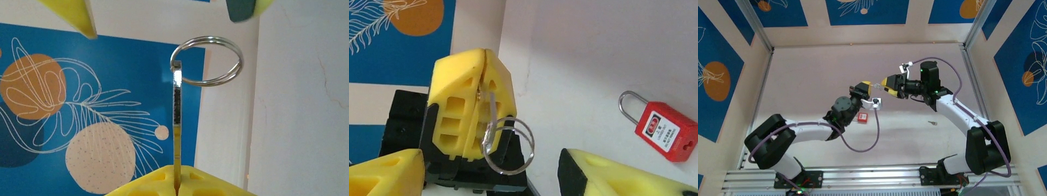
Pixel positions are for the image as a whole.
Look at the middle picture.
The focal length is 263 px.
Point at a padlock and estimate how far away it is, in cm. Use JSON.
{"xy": [667, 130], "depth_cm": 23.8}
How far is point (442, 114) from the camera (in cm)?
14.3
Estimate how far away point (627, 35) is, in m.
0.314
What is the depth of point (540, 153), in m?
0.488
